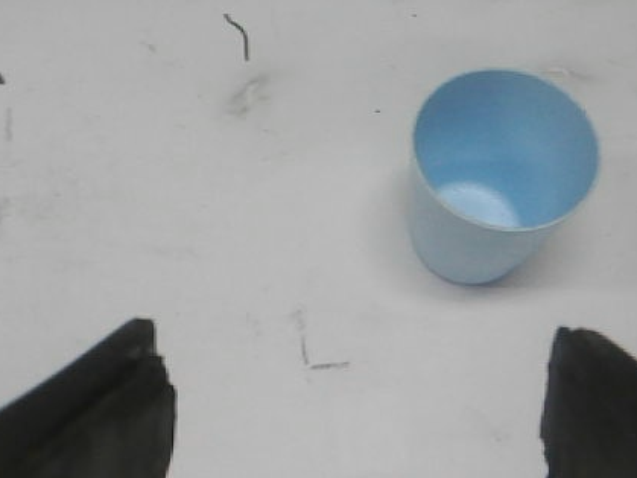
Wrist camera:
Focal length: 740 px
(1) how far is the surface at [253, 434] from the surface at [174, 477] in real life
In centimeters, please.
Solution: 3.5cm
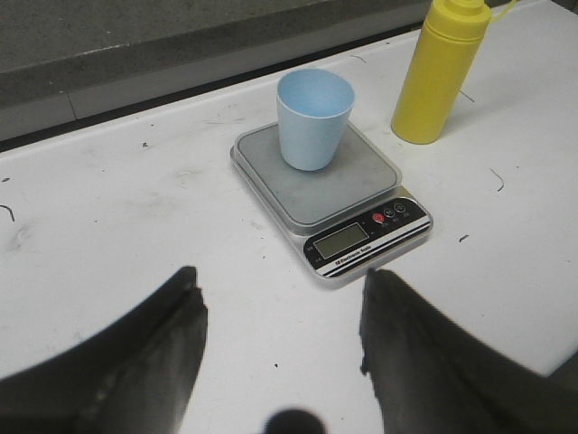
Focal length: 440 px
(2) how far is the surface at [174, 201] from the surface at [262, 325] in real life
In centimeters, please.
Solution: 16.8cm
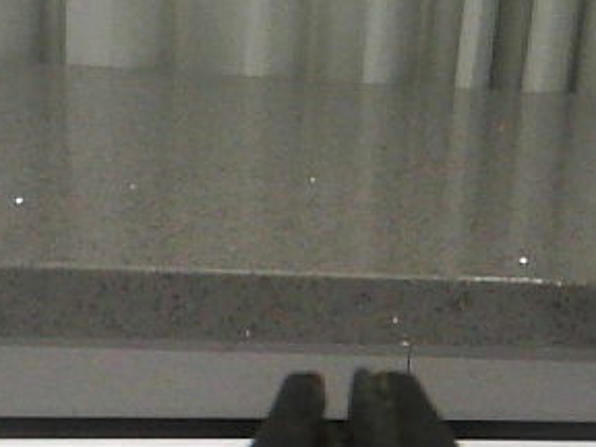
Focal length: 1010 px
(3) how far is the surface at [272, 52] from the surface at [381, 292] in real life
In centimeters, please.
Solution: 64.6cm
